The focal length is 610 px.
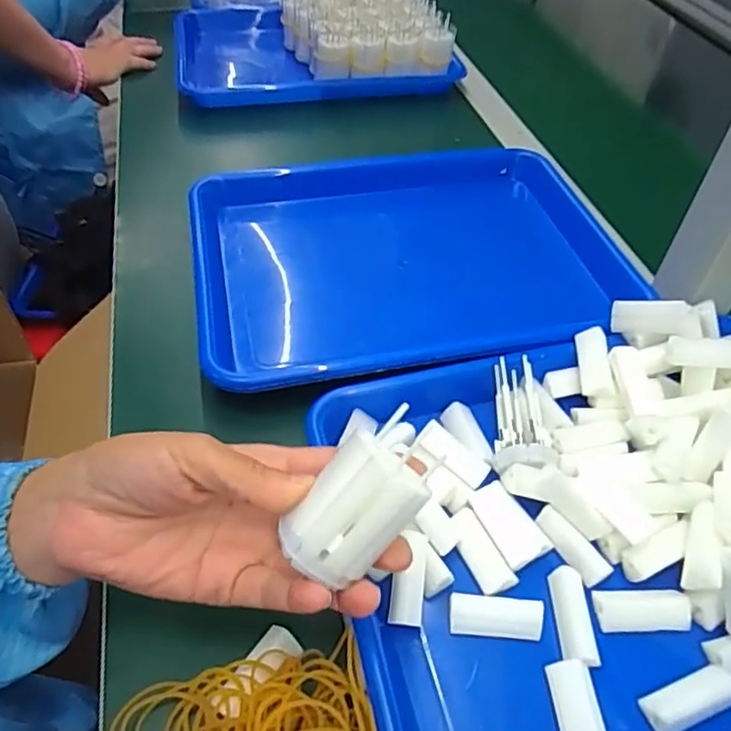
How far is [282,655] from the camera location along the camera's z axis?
295 millimetres

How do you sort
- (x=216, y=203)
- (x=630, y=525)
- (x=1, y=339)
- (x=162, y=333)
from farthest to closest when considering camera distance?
(x=162, y=333) > (x=1, y=339) > (x=216, y=203) > (x=630, y=525)

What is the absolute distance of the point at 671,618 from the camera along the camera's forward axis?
1.037 feet

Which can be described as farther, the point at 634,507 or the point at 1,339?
the point at 1,339

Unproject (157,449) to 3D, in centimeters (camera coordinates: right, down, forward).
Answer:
(-8.7, 3.5, 25.5)

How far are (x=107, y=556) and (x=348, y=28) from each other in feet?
2.17

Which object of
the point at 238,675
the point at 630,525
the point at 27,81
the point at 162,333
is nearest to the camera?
the point at 238,675

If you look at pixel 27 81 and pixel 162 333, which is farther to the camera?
pixel 27 81

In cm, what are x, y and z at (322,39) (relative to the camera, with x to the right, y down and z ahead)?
(-4.7, -36.1, 68.0)

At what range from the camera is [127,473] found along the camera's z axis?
0.25 meters

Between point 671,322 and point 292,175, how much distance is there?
336 millimetres

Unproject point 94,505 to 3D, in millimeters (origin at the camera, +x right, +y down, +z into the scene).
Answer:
(-113, 58, 256)

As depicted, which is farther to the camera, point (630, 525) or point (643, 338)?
point (643, 338)

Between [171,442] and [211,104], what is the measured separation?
0.54 metres

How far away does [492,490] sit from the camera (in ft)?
1.17

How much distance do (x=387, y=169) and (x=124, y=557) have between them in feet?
1.37

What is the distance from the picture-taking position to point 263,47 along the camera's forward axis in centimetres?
84.7

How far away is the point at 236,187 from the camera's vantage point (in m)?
0.55

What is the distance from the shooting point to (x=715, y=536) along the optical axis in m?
0.31

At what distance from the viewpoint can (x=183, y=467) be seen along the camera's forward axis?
0.824 feet

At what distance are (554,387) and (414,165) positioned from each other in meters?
0.26

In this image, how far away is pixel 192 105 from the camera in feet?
2.22

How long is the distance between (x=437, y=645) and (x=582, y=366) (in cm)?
20.1
